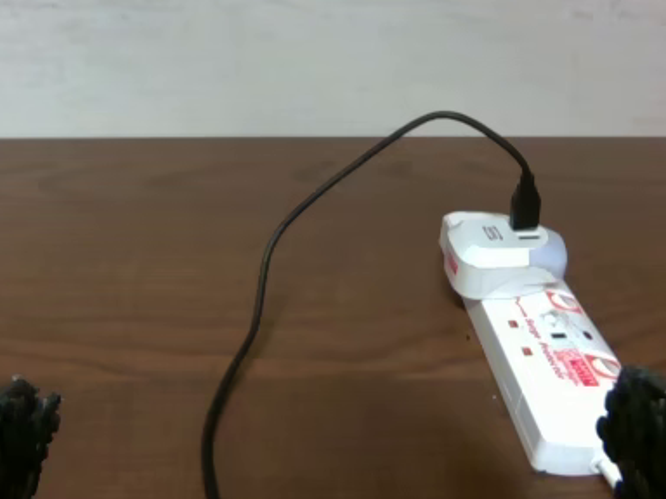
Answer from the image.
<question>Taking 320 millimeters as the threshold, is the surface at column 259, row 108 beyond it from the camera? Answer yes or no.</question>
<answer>Yes.</answer>
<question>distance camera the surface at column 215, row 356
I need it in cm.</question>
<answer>33.7 centimeters.</answer>
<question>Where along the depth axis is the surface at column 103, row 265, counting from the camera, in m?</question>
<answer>0.408 meters.</answer>
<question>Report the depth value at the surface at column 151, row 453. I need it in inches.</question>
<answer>11.0 inches.</answer>
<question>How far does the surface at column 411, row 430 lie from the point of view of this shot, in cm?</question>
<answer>29.8 centimeters.</answer>
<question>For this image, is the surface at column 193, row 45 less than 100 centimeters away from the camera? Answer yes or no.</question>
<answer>Yes.</answer>
